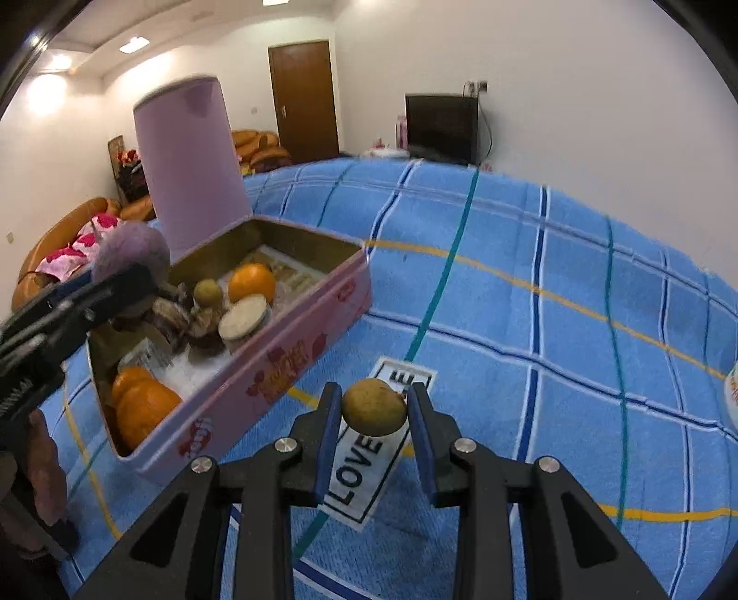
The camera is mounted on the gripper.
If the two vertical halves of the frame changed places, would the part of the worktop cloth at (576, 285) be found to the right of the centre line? no
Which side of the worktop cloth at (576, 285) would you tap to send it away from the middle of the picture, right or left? left
